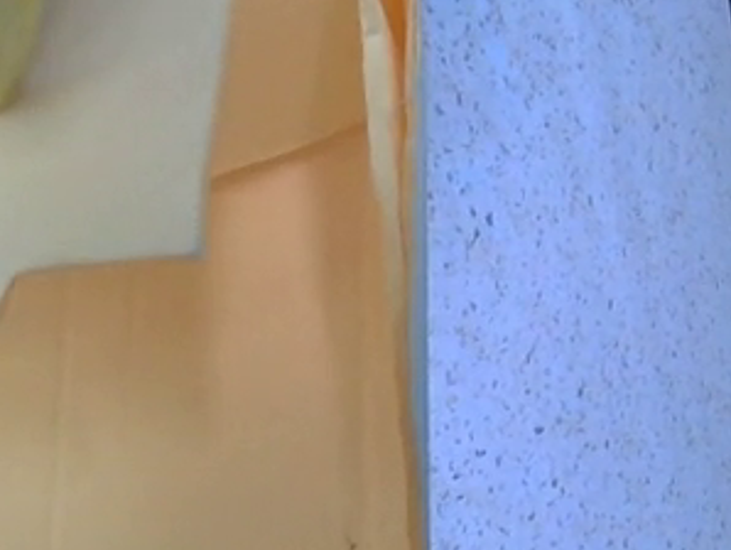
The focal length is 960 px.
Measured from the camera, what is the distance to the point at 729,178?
472 millimetres

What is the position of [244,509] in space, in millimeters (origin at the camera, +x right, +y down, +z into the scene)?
(-15, 30, 121)

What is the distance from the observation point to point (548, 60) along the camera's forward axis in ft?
1.124

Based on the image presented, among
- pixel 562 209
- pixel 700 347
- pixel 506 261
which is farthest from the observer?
pixel 700 347

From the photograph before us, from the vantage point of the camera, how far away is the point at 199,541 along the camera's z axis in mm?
122

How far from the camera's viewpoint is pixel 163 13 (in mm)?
83

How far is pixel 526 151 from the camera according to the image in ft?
1.068

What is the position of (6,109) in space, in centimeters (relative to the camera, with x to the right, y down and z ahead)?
(-3.0, -1.4, 8.5)

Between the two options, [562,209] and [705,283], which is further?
[705,283]

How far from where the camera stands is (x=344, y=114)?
11.7cm

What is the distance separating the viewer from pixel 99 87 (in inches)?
3.22

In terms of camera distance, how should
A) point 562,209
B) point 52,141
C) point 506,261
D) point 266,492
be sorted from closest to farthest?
point 52,141, point 266,492, point 506,261, point 562,209

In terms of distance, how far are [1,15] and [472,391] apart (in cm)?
23.0

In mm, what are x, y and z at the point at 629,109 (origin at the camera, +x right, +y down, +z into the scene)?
(106, -66, 389)

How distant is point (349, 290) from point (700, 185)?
357 mm

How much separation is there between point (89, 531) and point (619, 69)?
31.4 cm

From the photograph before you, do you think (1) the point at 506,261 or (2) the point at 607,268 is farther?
(2) the point at 607,268

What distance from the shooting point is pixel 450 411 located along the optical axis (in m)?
0.279

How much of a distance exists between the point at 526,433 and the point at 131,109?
24.9 cm

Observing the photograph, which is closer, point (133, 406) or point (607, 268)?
point (133, 406)

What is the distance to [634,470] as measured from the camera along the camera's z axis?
1.206 ft

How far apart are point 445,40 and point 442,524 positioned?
0.470 feet

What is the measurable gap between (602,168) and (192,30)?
30.5 centimetres
